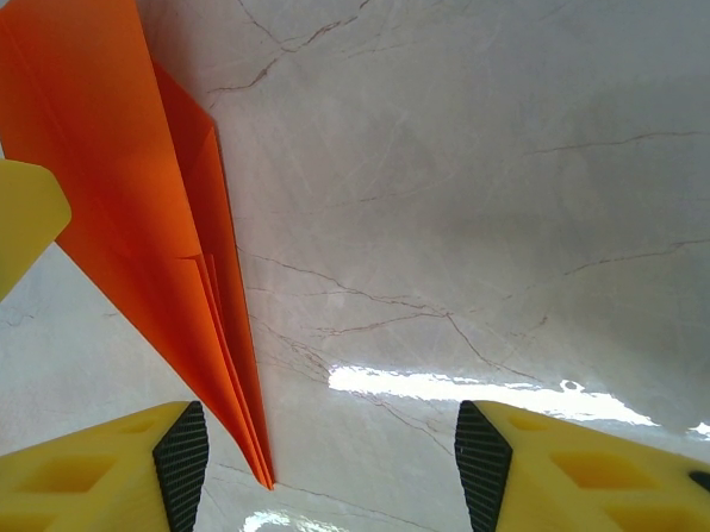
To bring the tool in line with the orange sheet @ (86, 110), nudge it left.
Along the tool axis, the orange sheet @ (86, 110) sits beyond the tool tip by 9.2 cm.
